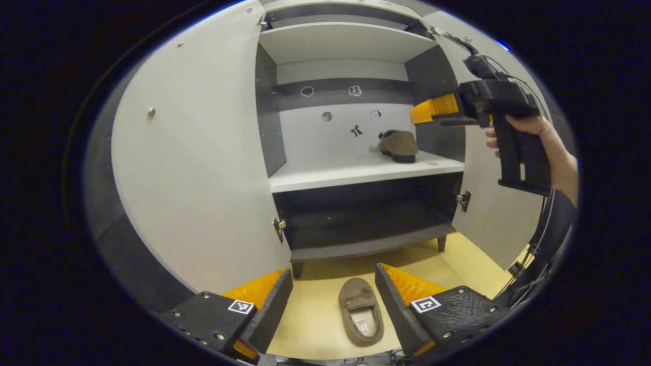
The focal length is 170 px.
3D distance between the spot at pixel (326,153) and the spot at pixel (416,129) (cm):
37.0
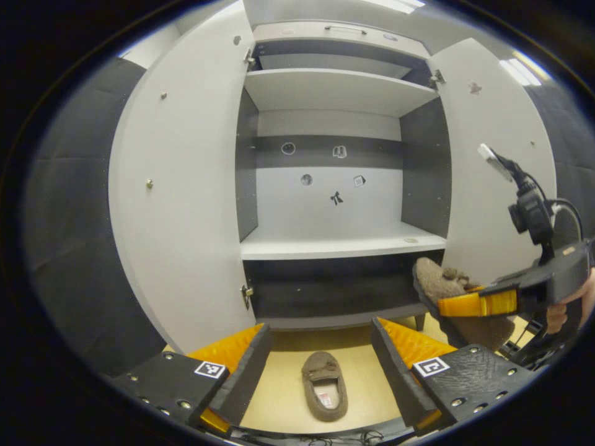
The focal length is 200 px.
3D distance between the spot at pixel (297,297) and the spot at pixel (297,148) (cm):
51.4
